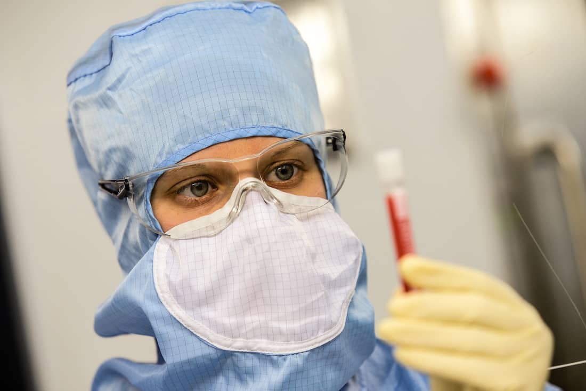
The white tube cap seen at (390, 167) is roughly 14 millimeters across.
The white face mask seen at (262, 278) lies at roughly 649 millimeters from the camera.
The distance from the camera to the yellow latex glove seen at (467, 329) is 509 millimeters.
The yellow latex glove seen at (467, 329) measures 94 millimeters across.
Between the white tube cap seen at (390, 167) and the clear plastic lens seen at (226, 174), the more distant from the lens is the clear plastic lens.
